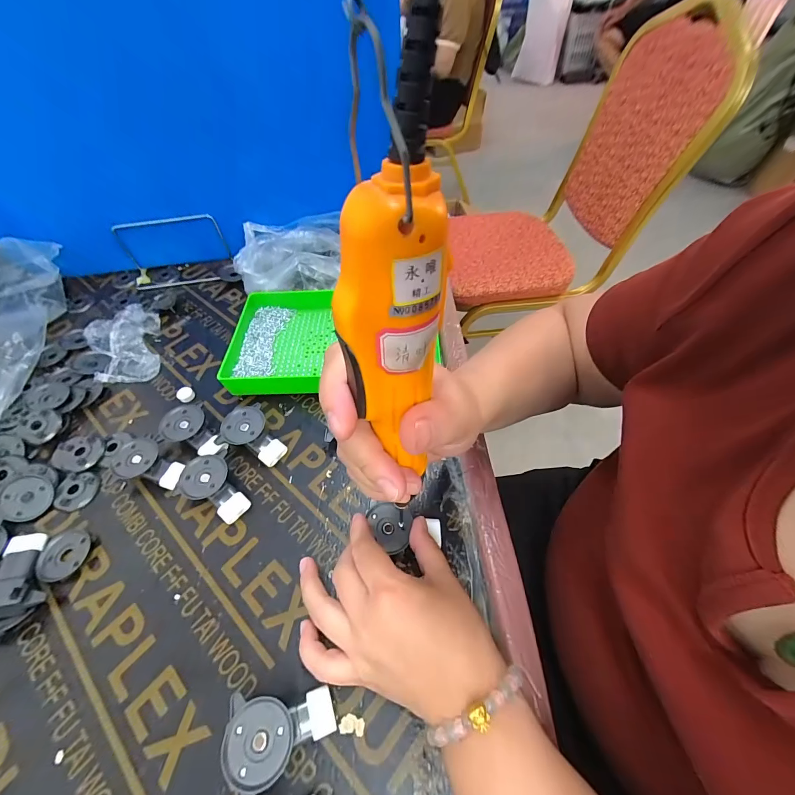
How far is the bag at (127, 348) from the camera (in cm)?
46.3
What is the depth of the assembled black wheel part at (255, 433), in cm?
37.0
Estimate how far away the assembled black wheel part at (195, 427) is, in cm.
37.2
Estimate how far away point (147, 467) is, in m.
0.339
